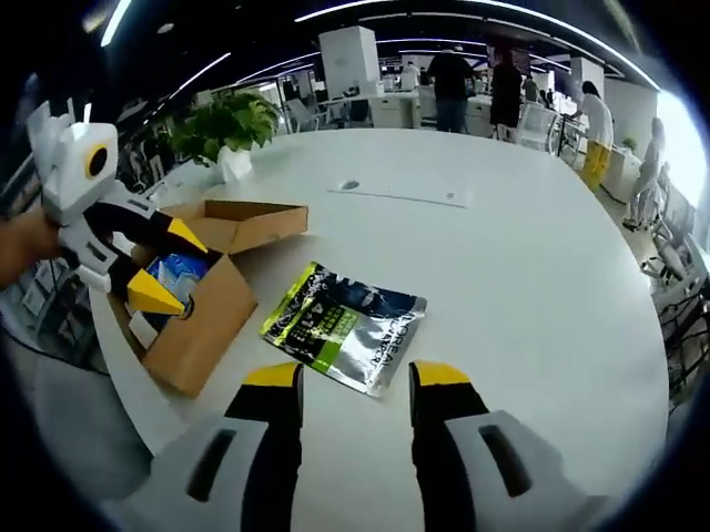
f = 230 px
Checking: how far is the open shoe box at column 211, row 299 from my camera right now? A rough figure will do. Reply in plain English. Roughly 210 mm from the viewpoint.
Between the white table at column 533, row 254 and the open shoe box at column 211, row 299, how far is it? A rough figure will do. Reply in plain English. Around 433 mm, point to point.
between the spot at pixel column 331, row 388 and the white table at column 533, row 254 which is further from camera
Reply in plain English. Looks like the white table at column 533, row 254.
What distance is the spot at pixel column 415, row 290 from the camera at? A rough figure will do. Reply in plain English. Somewhere near 272 mm.
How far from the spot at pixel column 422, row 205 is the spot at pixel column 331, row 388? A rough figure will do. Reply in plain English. 336 mm
